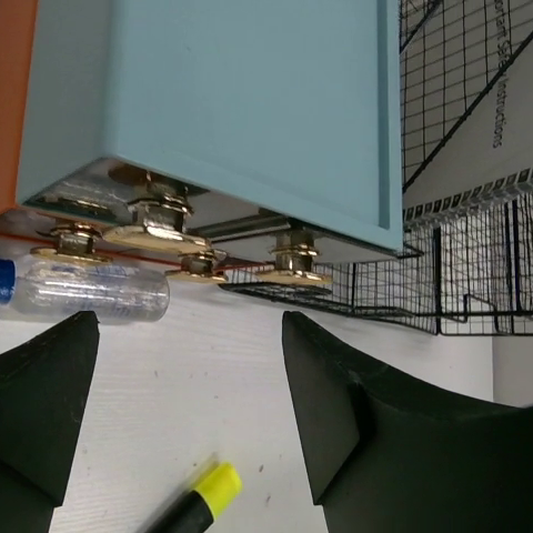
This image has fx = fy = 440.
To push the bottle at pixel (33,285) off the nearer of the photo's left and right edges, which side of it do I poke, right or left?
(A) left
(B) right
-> B
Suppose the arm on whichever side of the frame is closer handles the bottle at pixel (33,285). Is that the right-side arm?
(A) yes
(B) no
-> B
